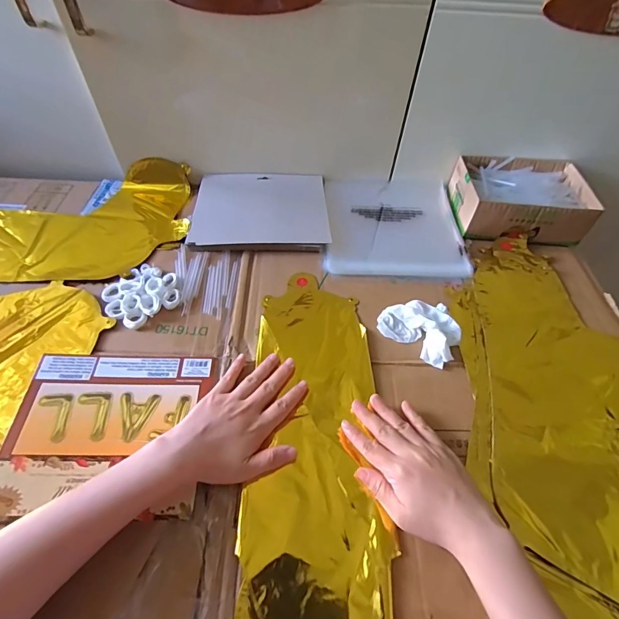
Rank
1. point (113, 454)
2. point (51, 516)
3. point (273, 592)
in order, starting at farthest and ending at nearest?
point (113, 454), point (273, 592), point (51, 516)

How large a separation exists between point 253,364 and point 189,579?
0.203 meters

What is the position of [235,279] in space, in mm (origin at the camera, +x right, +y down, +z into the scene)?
(-103, -43, 526)

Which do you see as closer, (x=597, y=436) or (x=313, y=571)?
(x=313, y=571)

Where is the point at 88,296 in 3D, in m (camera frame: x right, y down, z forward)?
(-0.282, -0.018, 0.483)

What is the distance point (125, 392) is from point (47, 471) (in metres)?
0.095

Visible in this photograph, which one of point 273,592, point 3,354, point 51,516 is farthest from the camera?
point 3,354

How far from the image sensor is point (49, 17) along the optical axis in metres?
0.484

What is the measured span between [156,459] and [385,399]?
0.238 meters

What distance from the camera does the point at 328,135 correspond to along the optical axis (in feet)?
2.155

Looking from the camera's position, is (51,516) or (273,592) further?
(273,592)

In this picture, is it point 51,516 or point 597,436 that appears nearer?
point 51,516

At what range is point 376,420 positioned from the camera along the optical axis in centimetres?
39.8

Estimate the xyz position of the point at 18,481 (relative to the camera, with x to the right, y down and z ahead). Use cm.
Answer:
(-27.6, 16.1, 37.1)

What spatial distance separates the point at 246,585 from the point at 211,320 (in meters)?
0.274

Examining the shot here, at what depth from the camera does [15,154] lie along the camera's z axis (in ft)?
3.361

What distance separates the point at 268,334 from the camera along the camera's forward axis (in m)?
0.472

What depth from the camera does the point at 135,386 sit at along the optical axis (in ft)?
1.407

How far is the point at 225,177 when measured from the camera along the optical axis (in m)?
0.625

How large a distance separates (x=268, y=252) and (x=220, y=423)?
26.4cm

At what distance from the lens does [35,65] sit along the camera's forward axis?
0.996 m

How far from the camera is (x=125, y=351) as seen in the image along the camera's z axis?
453 millimetres

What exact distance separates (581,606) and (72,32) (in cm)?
80.5
